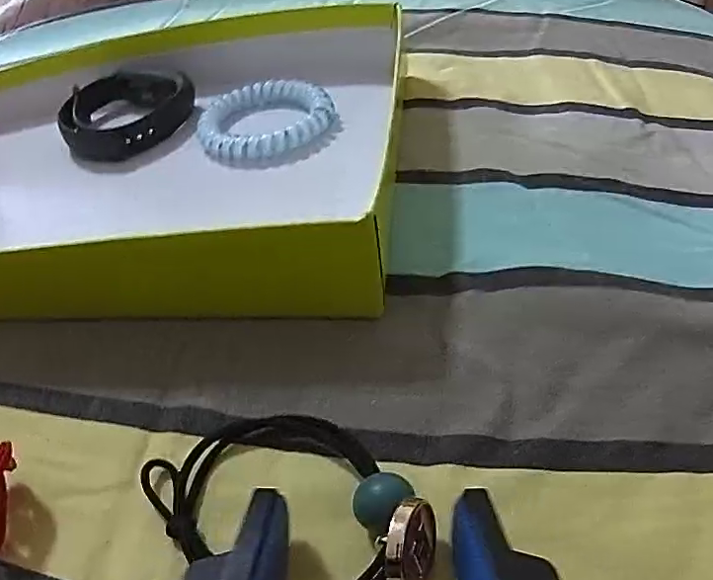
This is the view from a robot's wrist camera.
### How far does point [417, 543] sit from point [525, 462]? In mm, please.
Roughly 33 mm.

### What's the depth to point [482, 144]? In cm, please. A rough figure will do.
I'd estimate 21 cm.

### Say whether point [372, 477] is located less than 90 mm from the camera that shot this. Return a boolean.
false

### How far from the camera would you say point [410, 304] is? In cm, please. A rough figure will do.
I'd say 16 cm.

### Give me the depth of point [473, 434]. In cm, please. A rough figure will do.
Depth: 13 cm.

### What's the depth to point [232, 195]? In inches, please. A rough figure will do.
It's about 8 in away.

